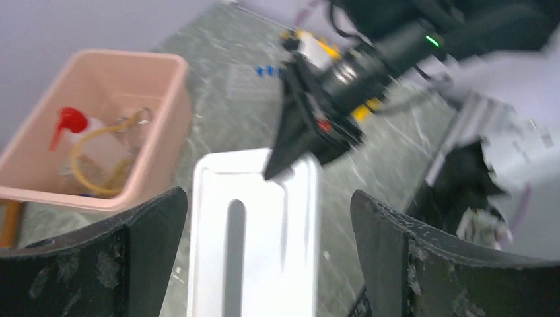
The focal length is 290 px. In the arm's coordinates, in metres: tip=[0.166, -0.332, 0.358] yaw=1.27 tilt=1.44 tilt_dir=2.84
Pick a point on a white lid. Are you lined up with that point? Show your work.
White lid: pixel (267, 286)
Going straight down, the gripper lands at: (272, 264)
Error right in the image ≈ -0.005 m
Error up in the image ≈ -0.019 m
Image right, in the arm's axes = (cos(yaw), sin(yaw)) = (cos(1.27), sin(1.27)) = (0.296, 0.955)
Image up, in the arm's axes = (-sin(yaw), cos(yaw)) = (-0.955, 0.296)
Move = error right × image right + error up × image up = -0.005 × (0.296, 0.955) + (-0.019) × (-0.955, 0.296) = (0.017, -0.010) m
New position = tip + move = (0.166, -0.332) + (0.017, -0.010) = (0.183, -0.342) m
Distance to move = √(0.017² + (-0.010)²) = 0.01972 m
Lined up (within 0.02 m)? 0.01972 < 0.02, so yes
